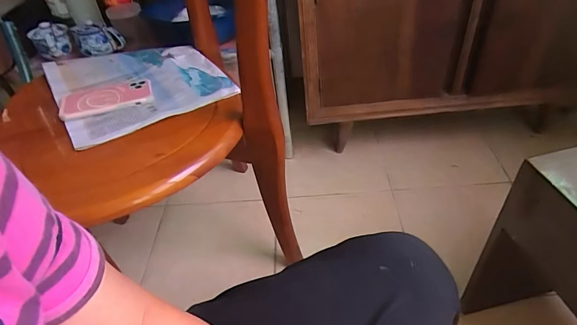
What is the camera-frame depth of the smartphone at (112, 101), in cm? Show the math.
Edges: (59, 110), (151, 87)
Real size across the line of sight ~ 16.2 cm
Size in the image = sqrt((151 - 59)**2 + (110 - 87)**2) = 95 px
Focal length ~ 370 px
Depth = focal length * real size / size in the image = 370 * 16.2 / 95 = 63.1 cm
